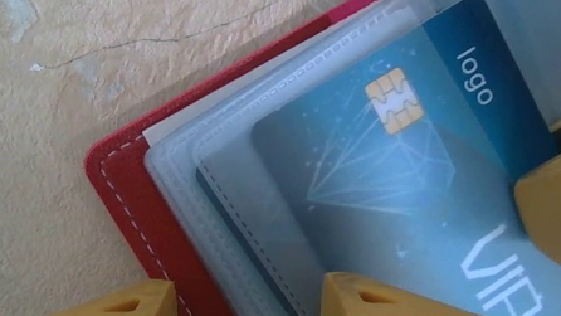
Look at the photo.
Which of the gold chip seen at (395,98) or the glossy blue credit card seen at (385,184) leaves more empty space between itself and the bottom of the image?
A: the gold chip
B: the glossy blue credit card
A
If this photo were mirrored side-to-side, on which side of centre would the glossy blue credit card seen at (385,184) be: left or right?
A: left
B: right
A
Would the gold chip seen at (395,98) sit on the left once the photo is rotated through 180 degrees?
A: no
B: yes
B
